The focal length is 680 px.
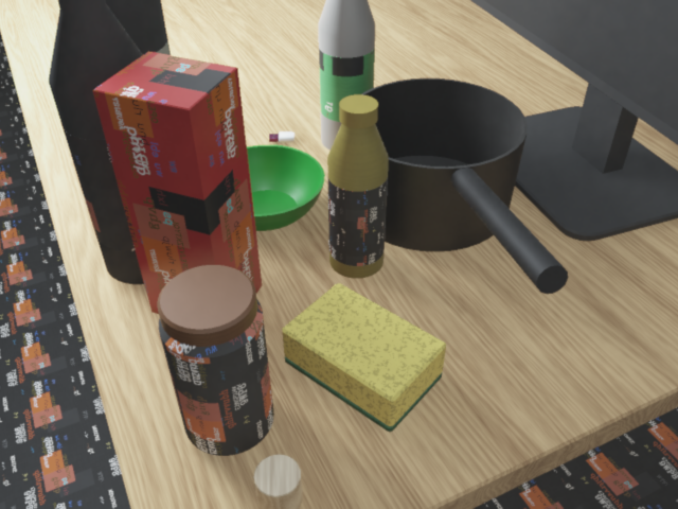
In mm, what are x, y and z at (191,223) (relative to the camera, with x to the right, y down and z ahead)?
(-107, -23, 488)

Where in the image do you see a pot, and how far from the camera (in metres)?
[432,193], 0.593 metres

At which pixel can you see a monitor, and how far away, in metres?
[666, 83], 0.594 metres

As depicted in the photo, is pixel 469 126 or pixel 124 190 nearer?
pixel 124 190

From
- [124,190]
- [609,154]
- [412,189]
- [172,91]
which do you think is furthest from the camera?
[609,154]

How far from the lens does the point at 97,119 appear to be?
0.498m

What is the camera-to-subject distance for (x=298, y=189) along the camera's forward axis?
0.698m

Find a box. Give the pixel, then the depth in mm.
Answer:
[181,167], 456 mm

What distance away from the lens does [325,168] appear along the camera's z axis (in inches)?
29.44

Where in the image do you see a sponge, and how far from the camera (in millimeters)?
[363,355], 491 millimeters

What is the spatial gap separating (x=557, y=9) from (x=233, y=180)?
42.1 centimetres

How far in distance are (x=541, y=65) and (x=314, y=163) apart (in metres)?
0.433

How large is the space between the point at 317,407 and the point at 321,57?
15.10 inches

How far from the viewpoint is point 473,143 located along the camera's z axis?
2.383ft

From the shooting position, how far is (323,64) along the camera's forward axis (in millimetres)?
713

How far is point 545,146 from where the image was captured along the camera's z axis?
75.9cm

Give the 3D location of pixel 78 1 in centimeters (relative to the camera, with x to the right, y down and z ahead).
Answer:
(-18.0, -17.4, 46.4)

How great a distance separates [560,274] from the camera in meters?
0.438

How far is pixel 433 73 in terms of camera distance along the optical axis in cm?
92.1

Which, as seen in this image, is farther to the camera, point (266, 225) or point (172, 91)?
point (266, 225)

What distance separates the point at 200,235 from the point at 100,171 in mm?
106
